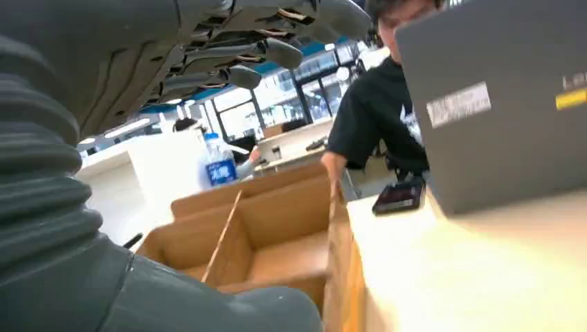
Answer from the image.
### camera to the spot at pixel (318, 171) distance pls
278 mm

### Who's closer to the camera, the spot at pixel (290, 271) or the spot at pixel (399, 98)?
The spot at pixel (290, 271)

### Need the farther of the spot at pixel (96, 203) and the spot at pixel (225, 286) from the camera.
The spot at pixel (96, 203)

